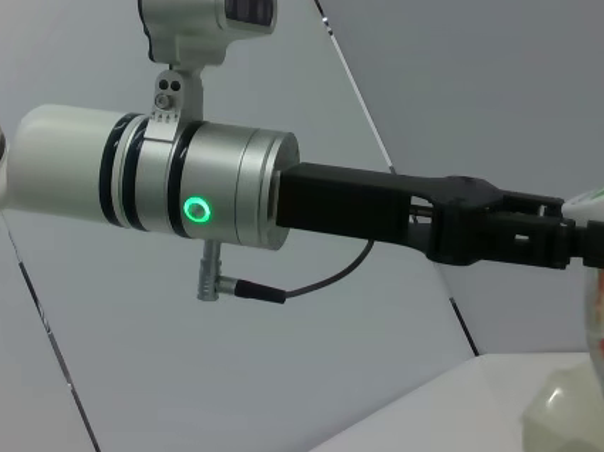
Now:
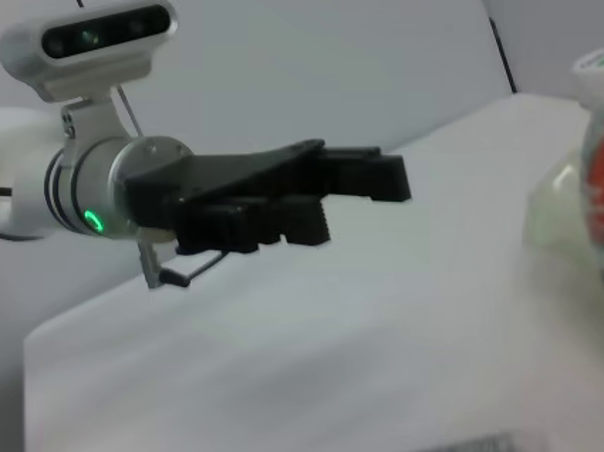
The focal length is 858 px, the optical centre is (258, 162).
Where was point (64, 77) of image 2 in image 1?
moved
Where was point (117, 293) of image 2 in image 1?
out of view
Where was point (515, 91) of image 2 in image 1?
[476, 354]
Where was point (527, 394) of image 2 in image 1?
out of view
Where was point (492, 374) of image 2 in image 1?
out of view
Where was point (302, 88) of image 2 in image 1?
[257, 353]
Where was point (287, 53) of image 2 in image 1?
[241, 315]
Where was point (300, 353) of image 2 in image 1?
out of view
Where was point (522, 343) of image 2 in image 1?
out of view
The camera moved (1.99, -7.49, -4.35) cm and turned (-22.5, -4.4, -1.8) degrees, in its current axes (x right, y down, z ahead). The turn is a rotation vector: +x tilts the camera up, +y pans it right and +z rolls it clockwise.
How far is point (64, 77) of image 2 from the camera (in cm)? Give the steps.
Match in image 1: it moved, so can't triangulate
Depth: about 43.9 cm
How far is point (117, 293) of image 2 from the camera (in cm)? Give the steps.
Match in image 1: out of view, so can't triangulate
Depth: about 86.5 cm
